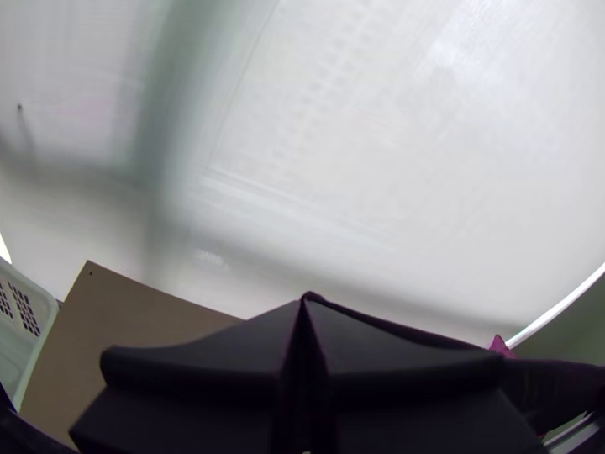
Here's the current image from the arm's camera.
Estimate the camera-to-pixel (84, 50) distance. Approximately 27.2 centimeters.
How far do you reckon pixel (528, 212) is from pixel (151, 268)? Straight line: 84.8 centimeters.
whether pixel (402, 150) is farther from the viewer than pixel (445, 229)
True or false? false
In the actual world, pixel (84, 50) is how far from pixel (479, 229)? They're about 77.1 centimeters apart.
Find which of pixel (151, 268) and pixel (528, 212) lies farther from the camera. The farther one is pixel (151, 268).
